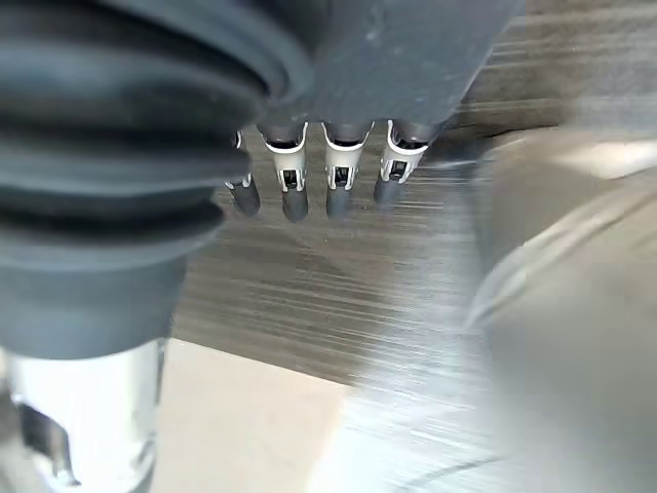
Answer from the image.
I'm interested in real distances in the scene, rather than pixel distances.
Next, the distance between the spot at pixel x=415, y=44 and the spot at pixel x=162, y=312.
3.2 inches
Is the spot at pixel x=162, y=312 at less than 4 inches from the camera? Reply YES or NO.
YES
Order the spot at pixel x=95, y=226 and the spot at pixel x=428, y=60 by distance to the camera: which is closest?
the spot at pixel x=95, y=226
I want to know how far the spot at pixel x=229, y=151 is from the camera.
2.4 inches
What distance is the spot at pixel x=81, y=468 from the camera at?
4.7 inches
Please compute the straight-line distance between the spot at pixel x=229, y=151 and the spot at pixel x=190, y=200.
0.5 inches
